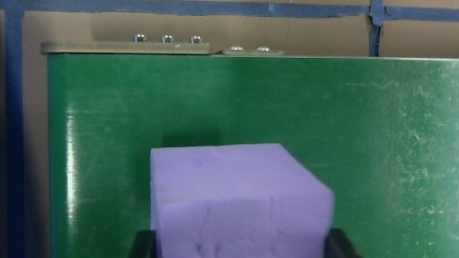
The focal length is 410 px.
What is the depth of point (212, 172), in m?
0.15
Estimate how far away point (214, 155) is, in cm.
16.4
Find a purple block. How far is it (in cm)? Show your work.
Pixel: (242, 215)
Edges: (155, 229), (328, 229)
Apparent span = 328 - 155 = 173 px
Physical span ≈ 5.6 cm
Distance from the camera = focal length × physical span / apparent span = 410 × 5.6 / 173 = 13.3 cm
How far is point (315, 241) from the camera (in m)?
0.13
